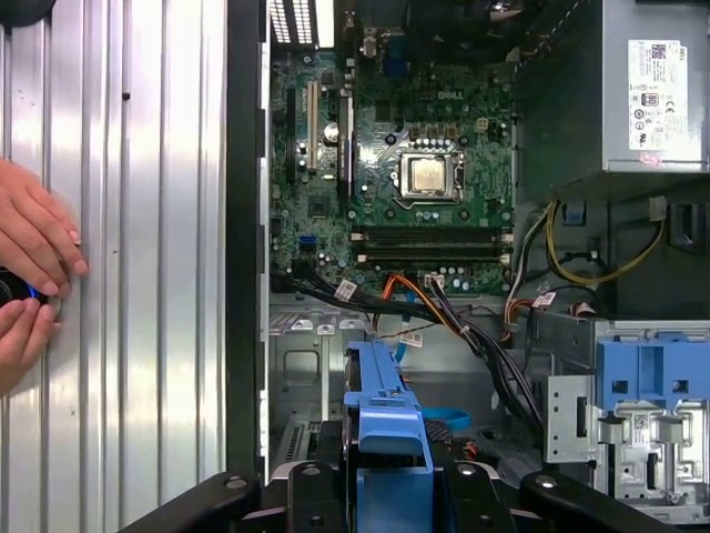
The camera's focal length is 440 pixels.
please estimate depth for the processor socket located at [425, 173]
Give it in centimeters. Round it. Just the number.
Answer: 44
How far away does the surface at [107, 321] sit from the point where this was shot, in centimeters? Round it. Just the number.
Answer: 45
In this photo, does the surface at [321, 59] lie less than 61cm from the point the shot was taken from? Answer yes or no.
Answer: yes
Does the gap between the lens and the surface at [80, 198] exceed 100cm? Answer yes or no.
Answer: no
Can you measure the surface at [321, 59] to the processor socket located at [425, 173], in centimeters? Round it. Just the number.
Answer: 16
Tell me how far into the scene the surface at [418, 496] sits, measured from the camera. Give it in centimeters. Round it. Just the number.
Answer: 11
